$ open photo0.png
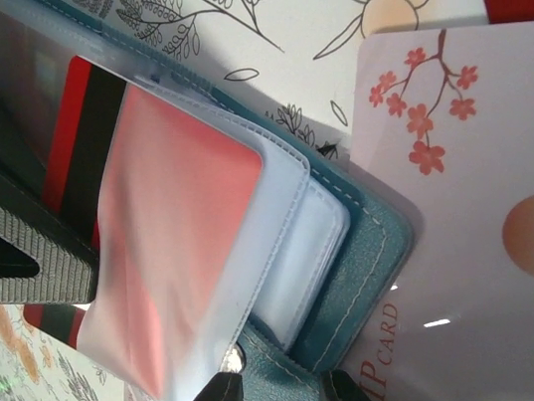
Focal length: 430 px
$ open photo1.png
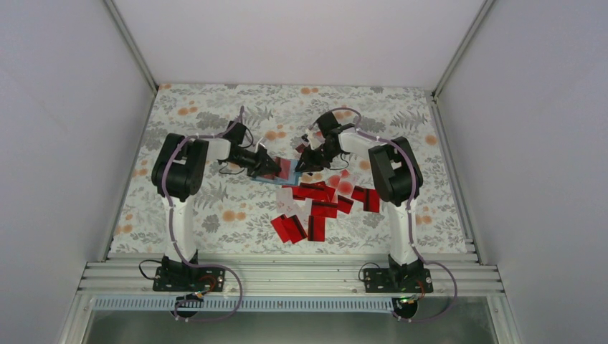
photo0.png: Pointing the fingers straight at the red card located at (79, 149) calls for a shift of 0.05 m to the left and 0.05 m up.
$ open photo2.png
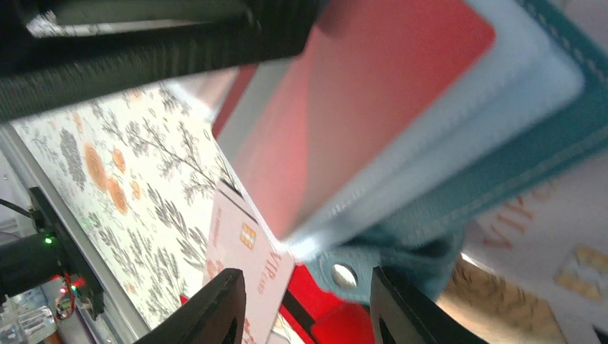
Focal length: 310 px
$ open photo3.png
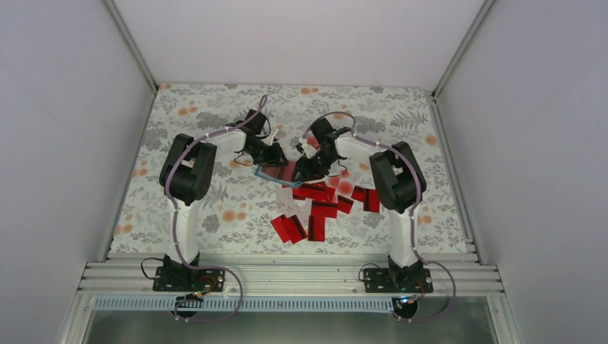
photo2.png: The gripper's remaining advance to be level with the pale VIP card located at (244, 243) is 0.05 m.
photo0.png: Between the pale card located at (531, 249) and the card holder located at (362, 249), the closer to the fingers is the card holder.
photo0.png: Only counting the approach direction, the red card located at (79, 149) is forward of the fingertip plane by 0.04 m.
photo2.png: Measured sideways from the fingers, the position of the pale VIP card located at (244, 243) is 0.03 m to the left.
